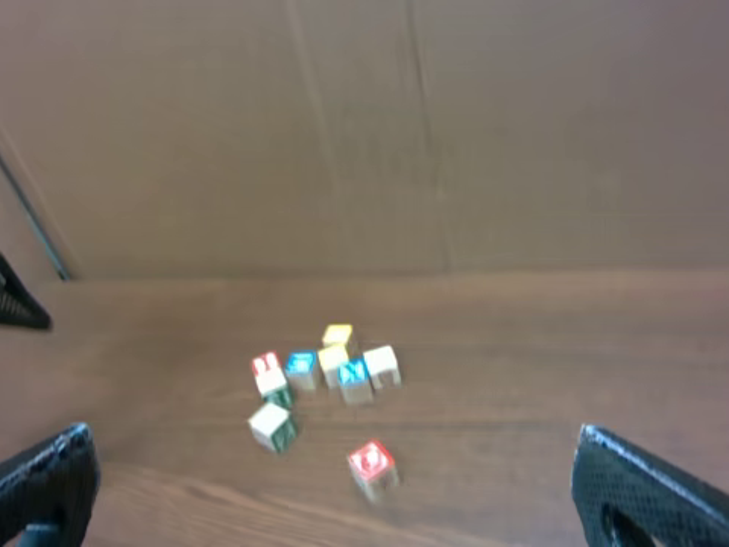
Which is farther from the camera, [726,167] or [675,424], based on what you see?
[726,167]

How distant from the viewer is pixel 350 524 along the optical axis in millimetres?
404

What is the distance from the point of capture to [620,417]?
0.442 metres

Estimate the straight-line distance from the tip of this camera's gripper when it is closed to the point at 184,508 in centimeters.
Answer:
43.0

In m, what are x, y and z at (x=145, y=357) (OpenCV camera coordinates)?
(-0.312, 0.120, 0.679)

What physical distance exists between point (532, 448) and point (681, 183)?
1.117ft

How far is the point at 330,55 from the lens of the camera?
0.591 metres

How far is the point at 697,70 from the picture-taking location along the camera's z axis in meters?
0.494

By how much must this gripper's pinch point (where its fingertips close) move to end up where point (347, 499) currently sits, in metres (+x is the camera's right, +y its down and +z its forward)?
(-0.009, 0.160, 0.331)

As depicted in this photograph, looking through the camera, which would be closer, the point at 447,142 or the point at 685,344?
the point at 685,344

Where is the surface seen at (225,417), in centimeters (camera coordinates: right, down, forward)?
(-15.6, 16.1, 54.4)

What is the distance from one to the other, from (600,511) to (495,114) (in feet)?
1.783

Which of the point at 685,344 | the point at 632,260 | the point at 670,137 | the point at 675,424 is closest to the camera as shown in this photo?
the point at 675,424

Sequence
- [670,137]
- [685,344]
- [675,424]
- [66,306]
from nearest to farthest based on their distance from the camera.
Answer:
[675,424] → [685,344] → [670,137] → [66,306]

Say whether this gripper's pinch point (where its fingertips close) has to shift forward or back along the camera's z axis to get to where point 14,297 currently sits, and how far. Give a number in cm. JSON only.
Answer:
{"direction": "forward", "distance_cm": 30.6}

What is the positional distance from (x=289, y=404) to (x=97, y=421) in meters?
0.252

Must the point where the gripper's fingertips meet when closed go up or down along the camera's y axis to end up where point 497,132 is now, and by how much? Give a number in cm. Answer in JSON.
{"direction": "up", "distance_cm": 19.8}

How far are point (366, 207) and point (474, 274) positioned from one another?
17.4 cm

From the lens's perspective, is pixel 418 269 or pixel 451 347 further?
pixel 418 269

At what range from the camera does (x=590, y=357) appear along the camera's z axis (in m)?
0.509

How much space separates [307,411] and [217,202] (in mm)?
393

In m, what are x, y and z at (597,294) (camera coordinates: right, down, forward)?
(0.271, 0.024, 0.591)

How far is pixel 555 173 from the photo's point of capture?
58.7cm

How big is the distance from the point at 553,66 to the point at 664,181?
0.177 m

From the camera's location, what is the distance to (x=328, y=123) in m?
0.638

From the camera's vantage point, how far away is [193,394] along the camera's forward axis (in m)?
0.587

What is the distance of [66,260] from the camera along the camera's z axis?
98.1 cm
